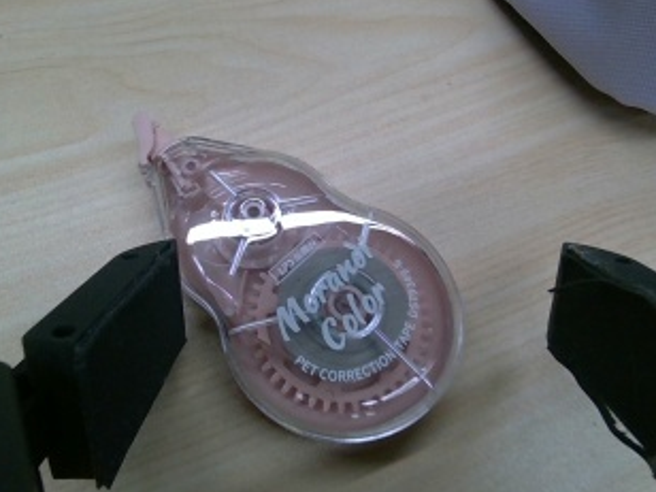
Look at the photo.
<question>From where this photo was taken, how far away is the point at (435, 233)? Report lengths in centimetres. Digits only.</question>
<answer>12.2</answer>
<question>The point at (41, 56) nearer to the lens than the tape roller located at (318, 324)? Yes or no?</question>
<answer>No.</answer>
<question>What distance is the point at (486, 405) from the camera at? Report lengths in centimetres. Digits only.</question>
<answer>10.5</answer>
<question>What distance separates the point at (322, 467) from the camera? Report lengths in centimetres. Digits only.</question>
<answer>9.6</answer>
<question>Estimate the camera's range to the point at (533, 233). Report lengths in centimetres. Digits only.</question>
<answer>12.5</answer>
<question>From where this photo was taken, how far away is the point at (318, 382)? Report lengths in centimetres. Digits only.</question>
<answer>9.6</answer>
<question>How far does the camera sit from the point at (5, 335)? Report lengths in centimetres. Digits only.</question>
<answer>10.1</answer>
